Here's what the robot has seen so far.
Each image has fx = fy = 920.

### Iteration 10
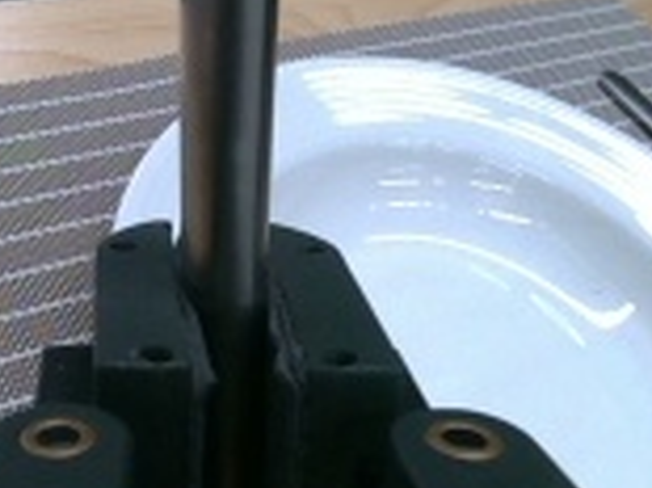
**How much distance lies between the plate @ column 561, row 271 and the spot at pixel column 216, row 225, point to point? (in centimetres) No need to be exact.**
Approximately 23 cm


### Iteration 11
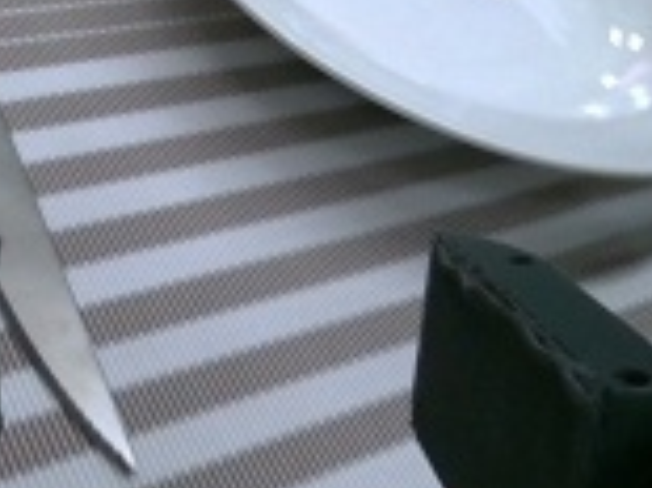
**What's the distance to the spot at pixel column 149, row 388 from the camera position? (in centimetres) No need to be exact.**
Approximately 20 cm

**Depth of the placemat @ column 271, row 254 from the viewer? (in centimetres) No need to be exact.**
Approximately 23 cm

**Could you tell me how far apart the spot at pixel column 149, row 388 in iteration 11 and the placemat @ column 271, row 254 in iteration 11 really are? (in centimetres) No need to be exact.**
Approximately 5 cm

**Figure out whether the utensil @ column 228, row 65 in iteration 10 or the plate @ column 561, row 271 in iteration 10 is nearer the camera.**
The utensil

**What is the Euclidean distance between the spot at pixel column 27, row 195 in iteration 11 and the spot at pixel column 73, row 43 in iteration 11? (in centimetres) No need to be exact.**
Approximately 6 cm

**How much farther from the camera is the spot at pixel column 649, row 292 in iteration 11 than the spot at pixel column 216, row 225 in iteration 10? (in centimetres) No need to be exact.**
19 cm

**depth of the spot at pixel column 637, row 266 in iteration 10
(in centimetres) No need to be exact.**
Approximately 30 cm

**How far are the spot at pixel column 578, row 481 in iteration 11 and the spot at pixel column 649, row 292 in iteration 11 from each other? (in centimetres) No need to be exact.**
Approximately 21 cm

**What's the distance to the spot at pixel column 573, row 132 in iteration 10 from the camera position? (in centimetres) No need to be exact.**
Approximately 31 cm

